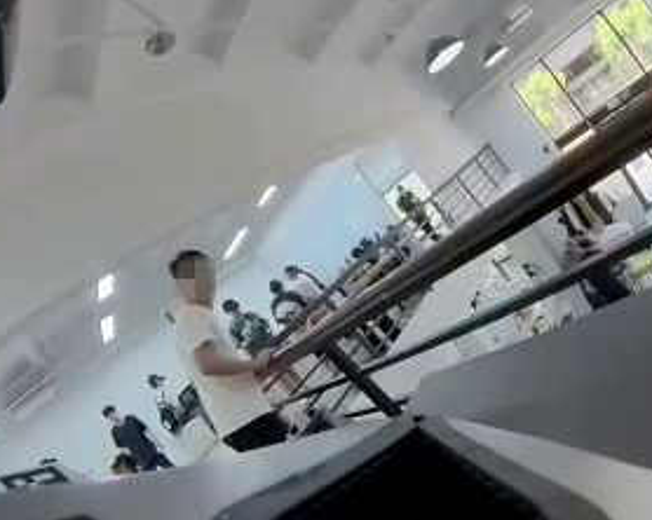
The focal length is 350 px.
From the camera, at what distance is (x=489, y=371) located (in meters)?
0.702

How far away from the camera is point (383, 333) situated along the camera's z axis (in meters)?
3.833

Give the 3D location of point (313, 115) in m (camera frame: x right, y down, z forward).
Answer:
(-0.204, -1.750, 4.222)

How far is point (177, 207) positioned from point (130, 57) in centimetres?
136.0

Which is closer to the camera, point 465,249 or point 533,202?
point 533,202

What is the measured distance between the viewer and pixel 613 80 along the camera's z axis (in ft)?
14.779

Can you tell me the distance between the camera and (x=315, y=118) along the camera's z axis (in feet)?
13.919

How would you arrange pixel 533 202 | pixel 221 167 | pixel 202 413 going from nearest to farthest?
pixel 533 202, pixel 202 413, pixel 221 167

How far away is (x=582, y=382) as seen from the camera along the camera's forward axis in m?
0.448

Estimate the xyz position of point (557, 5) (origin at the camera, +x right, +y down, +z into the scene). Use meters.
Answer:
(3.697, -4.452, 4.379)

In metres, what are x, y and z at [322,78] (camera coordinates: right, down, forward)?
(-0.129, -2.447, 4.559)

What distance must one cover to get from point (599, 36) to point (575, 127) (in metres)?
1.768

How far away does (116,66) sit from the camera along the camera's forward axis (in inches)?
106.78

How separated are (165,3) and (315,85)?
7.335ft

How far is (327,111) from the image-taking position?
4.381 m

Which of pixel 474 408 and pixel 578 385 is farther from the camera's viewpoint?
pixel 474 408

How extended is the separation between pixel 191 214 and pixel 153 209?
309 mm

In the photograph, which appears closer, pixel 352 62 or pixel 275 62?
pixel 275 62

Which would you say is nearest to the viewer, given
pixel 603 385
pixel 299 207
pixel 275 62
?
pixel 603 385

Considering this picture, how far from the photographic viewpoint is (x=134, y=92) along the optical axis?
310.1cm

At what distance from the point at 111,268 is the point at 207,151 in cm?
137.0

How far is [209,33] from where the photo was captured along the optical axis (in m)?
3.197

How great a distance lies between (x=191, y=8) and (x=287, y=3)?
1112mm
